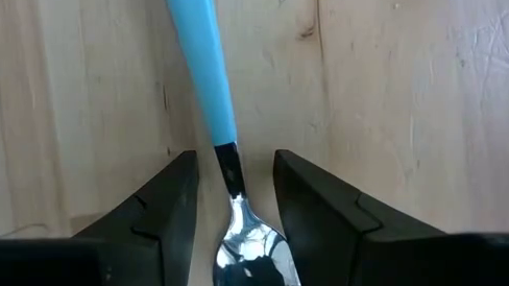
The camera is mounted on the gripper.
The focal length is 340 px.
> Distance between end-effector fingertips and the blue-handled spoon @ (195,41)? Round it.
Approximately 0.04 meters.
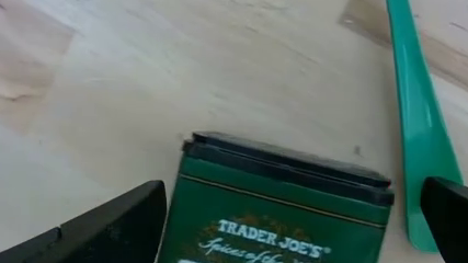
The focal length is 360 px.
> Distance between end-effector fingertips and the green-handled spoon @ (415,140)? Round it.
Approximately 0.04 meters.
